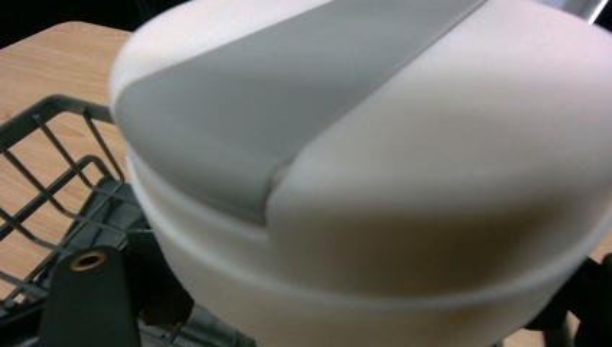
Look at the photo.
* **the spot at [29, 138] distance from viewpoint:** 290 mm
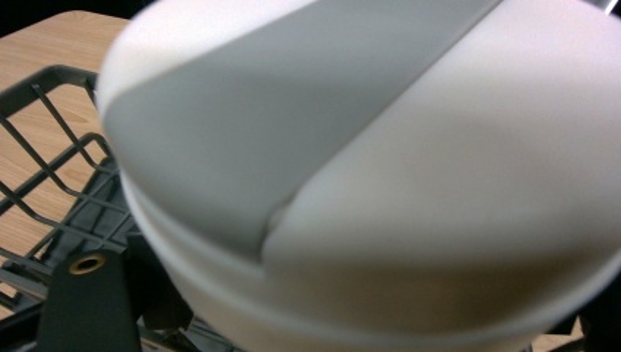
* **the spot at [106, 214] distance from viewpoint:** 189 mm
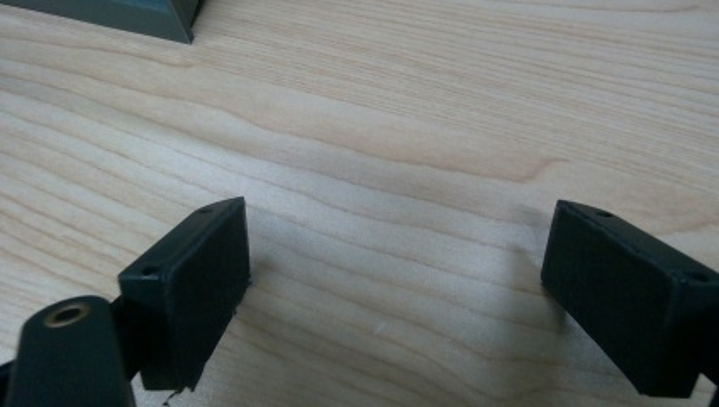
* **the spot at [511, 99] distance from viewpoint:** 133 mm
